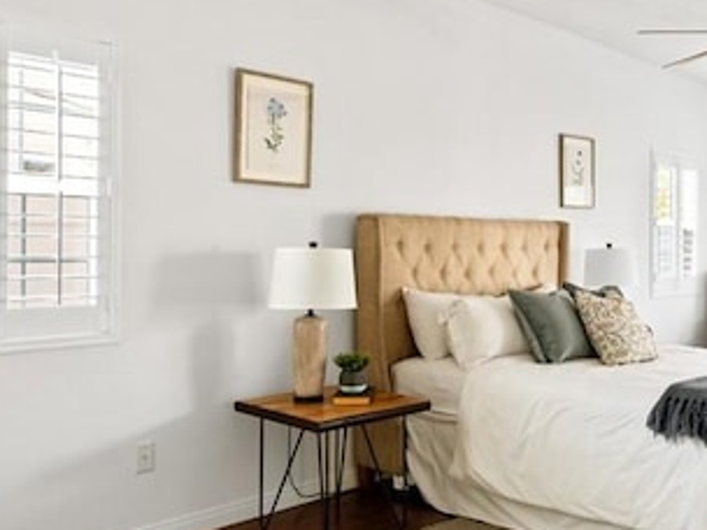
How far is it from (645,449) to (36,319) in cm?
229

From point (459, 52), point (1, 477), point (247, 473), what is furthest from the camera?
point (459, 52)

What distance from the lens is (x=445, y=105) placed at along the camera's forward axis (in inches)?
184

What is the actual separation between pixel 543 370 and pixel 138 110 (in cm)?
200

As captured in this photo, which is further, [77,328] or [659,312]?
[659,312]

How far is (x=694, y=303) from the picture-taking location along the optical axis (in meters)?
6.73

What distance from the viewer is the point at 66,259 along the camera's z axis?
333cm

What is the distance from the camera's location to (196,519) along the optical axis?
3679mm

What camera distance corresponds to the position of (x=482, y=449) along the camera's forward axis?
3.56 meters

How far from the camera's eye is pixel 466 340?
3905 mm

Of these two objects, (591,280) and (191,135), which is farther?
(591,280)

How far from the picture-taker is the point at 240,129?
3793 millimetres

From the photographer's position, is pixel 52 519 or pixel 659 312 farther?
pixel 659 312

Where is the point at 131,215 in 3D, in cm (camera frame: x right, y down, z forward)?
(-86, -19, 350)

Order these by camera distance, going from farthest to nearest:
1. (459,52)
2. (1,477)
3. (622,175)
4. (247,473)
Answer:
(622,175), (459,52), (247,473), (1,477)

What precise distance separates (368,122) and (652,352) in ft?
6.02

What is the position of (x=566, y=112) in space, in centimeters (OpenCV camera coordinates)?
(143, -102, 547)

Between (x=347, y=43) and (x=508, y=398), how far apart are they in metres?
1.94

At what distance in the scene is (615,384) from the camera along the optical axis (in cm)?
328

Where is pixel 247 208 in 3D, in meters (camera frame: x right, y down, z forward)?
(-0.45, -0.25, 3.84)

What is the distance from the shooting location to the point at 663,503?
2849 mm

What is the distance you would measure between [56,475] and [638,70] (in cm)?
482

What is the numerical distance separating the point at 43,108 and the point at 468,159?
2345 mm
